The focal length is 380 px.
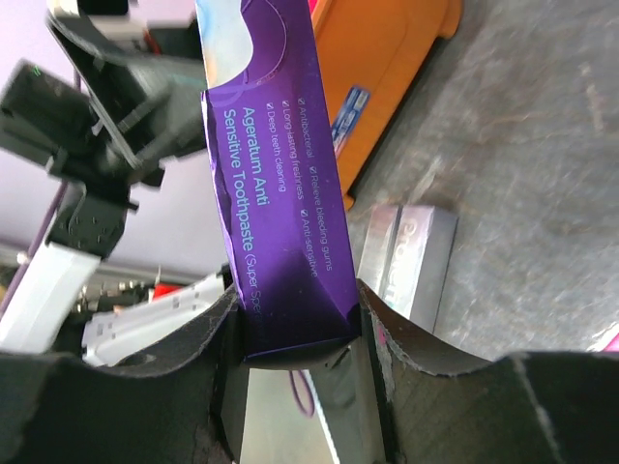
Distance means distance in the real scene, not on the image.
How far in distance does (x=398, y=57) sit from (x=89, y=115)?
328 mm

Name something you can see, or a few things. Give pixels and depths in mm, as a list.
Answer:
- purple box (280, 193): 114 mm

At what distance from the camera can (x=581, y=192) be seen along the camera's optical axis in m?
0.29

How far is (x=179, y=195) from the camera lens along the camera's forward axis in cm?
74.6

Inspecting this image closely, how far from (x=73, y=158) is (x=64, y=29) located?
5.05 inches

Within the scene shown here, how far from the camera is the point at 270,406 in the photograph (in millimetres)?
647

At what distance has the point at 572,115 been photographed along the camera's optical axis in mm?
309

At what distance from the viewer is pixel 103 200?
0.33 metres

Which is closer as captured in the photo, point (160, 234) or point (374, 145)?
point (374, 145)

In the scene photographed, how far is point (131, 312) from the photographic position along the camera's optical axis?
19.22 inches

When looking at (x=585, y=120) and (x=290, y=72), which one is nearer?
(x=290, y=72)

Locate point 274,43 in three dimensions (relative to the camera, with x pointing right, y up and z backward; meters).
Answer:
(-0.010, 0.059, -0.117)

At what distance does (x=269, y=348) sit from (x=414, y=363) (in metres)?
0.06

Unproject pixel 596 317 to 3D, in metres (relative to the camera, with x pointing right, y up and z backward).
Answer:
(0.205, -0.060, -0.266)

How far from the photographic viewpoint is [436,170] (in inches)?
16.84

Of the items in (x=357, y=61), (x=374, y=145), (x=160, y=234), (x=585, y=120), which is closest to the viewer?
(x=585, y=120)

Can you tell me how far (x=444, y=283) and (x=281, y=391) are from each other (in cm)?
36.8

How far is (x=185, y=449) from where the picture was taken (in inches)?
2.47
